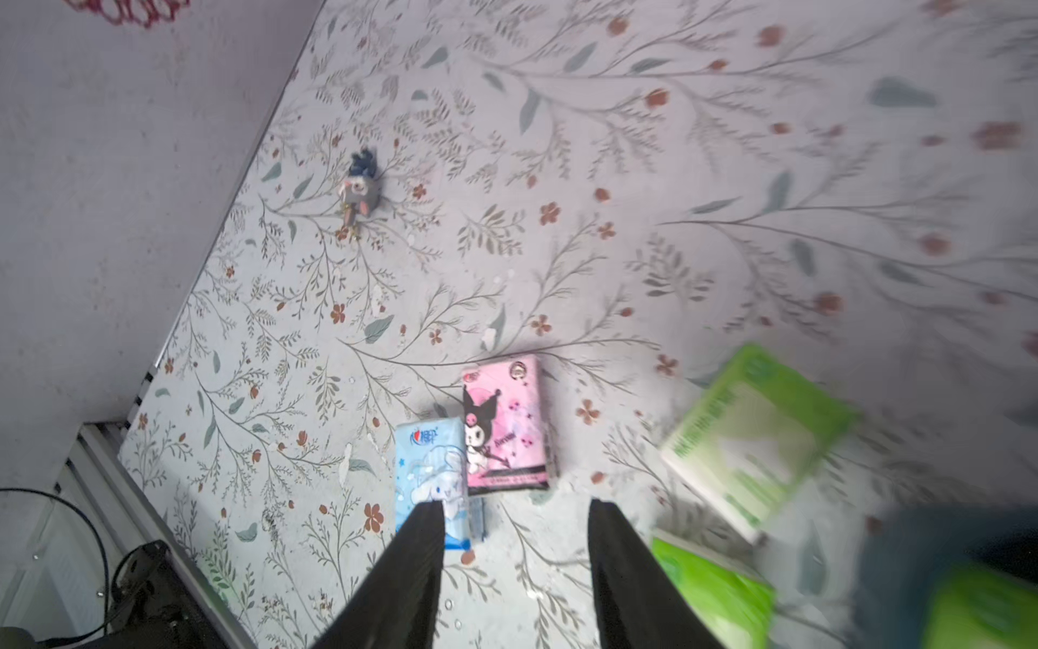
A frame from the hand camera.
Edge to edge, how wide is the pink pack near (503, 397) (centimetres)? 5.0 centimeters
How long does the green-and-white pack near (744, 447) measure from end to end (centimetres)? 7.1 centimeters
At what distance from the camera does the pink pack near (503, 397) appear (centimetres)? 22.3 centimeters
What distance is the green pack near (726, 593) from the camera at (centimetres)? 16.3 centimeters
